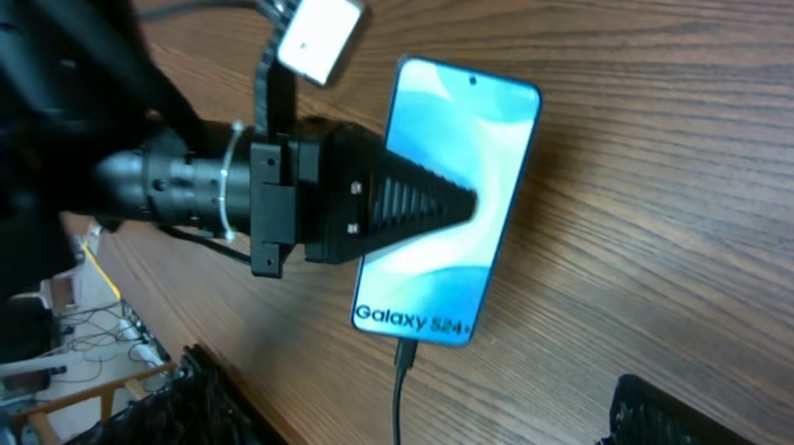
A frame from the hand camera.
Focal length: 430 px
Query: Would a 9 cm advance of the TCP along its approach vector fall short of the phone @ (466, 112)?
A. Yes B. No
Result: A
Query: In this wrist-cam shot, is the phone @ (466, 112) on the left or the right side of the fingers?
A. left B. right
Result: B
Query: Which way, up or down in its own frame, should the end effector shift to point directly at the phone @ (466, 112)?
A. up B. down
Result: A
